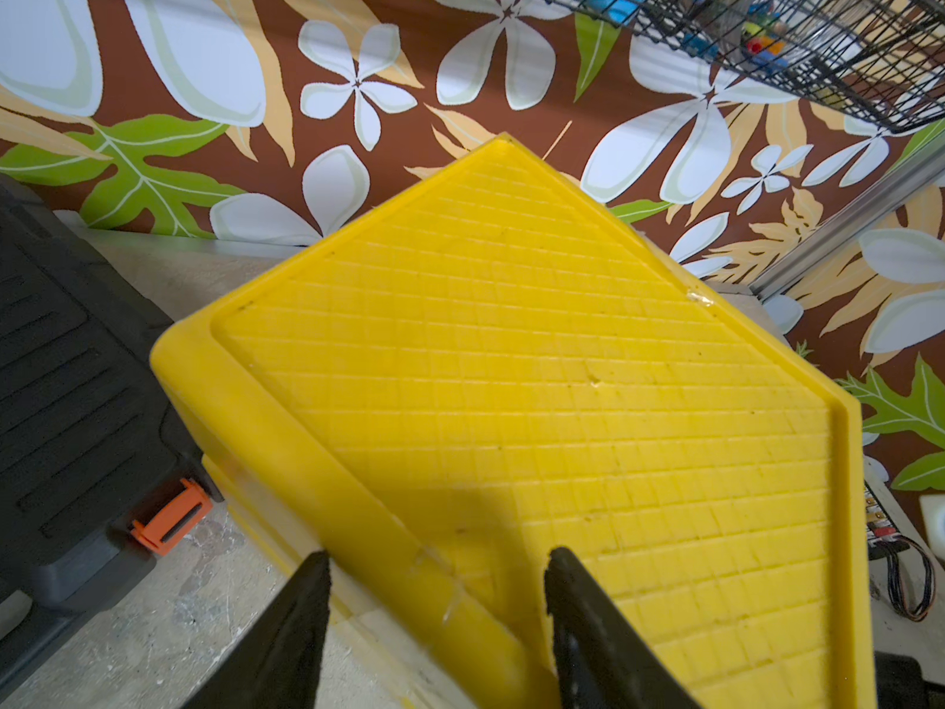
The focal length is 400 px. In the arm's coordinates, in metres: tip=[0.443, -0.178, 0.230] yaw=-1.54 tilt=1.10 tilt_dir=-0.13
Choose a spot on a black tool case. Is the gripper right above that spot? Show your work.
Black tool case: pixel (39, 446)
Where the gripper would land: (443, 573)
Gap right in the image ~ -0.172 m
Gap up in the image ~ 0.066 m
Image right, in the arm's axes = (cos(yaw), sin(yaw)) = (cos(-1.54), sin(-1.54)) = (0.031, -1.000)
Image up, in the arm's axes = (-sin(yaw), cos(yaw)) = (1.000, 0.031)
Move = gap right * image right + gap up * image up = -0.172 * (0.031, -1.000) + 0.066 * (1.000, 0.031) = (0.061, 0.174) m
Target = tip + move = (0.443, -0.178) + (0.061, 0.174) = (0.504, -0.004) m
Length of the move = sqrt(0.061**2 + 0.174**2) = 0.184 m
Lined up (within 0.02 m)? 0.184 >= 0.02, so no
